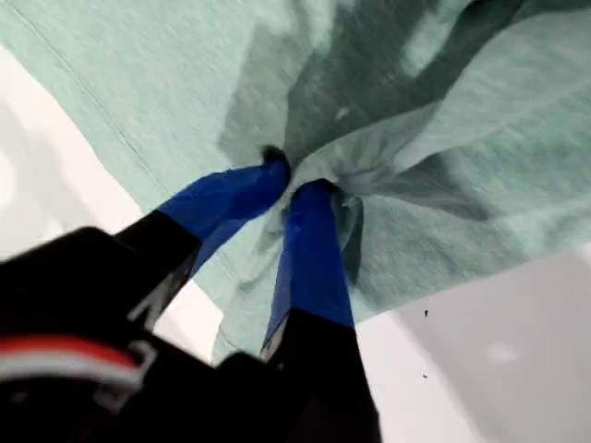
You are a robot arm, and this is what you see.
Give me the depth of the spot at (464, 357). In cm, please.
17.0 cm

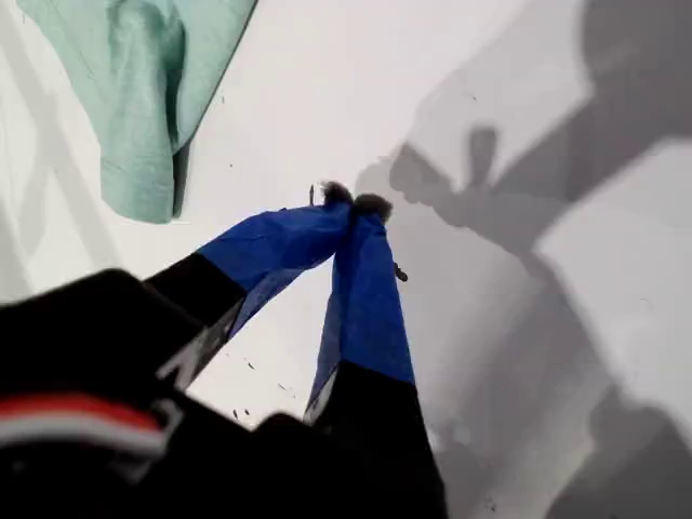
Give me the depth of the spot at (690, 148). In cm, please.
12.1 cm

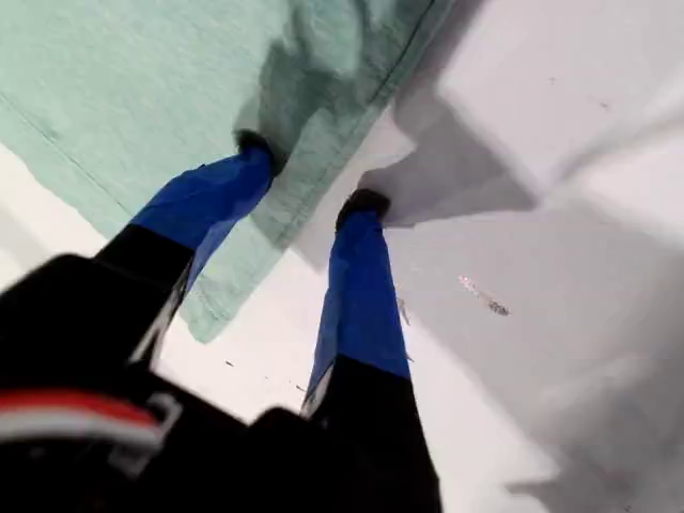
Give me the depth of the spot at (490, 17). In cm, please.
11.5 cm

